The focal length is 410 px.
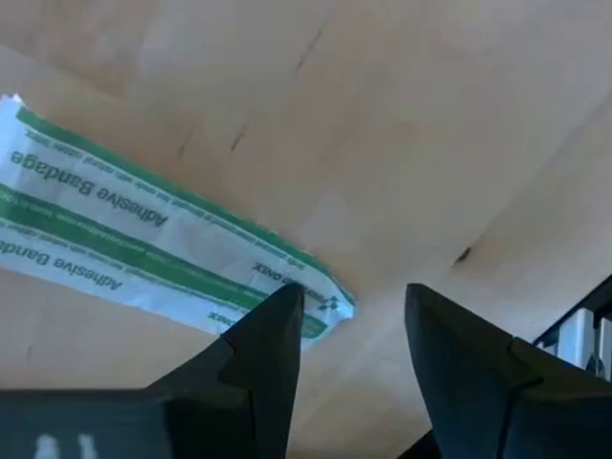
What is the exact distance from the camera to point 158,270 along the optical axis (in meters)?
0.103

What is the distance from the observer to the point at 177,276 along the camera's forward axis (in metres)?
0.105

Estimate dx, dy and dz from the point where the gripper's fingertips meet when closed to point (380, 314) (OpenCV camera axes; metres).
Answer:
(0.008, 0.005, 0.014)

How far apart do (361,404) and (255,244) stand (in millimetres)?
85

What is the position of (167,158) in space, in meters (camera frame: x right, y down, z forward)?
(-0.029, -0.015, 0.087)

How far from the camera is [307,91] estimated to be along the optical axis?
83 mm

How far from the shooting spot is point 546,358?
66mm

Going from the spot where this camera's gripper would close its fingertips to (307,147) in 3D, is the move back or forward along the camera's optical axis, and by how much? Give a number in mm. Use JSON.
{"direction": "back", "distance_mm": 19}

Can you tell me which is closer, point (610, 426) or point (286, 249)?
point (610, 426)

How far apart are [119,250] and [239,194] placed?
0.032 metres

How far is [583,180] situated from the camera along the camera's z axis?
0.343 ft

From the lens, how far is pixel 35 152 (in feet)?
0.270

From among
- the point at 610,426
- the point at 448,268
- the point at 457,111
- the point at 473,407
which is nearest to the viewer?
the point at 610,426

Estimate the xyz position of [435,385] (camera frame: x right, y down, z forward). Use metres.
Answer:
(0.027, 0.032, 0.084)

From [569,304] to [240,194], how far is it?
0.113 metres

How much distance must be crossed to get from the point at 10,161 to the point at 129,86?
0.029 m

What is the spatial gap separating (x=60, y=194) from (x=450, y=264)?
9.8cm

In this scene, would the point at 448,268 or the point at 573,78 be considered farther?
the point at 448,268

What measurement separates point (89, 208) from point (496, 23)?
0.092 metres

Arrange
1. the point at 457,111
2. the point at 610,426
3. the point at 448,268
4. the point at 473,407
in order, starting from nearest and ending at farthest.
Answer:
the point at 610,426 → the point at 473,407 → the point at 457,111 → the point at 448,268

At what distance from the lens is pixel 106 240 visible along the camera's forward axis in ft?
0.315

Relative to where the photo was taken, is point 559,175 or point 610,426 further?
point 559,175

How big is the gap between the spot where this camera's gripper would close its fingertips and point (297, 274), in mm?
18

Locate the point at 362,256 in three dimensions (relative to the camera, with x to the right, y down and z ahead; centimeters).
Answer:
(1.5, 0.7, 10.9)

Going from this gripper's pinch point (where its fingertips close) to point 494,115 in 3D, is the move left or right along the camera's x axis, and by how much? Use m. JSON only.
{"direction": "right", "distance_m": 0.028}

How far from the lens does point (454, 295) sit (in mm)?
123

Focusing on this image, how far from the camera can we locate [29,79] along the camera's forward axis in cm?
7.5
